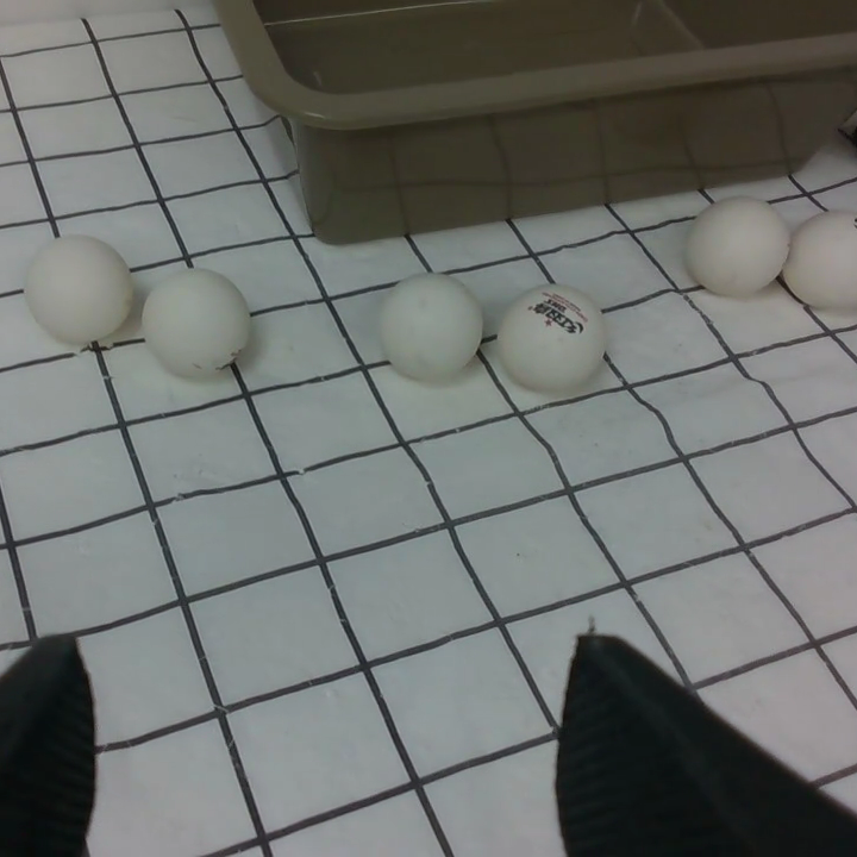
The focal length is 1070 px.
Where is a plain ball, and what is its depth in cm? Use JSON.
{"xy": [77, 289], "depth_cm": 40.2}
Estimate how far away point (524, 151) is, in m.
0.438
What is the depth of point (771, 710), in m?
0.347
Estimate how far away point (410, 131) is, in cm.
40.6
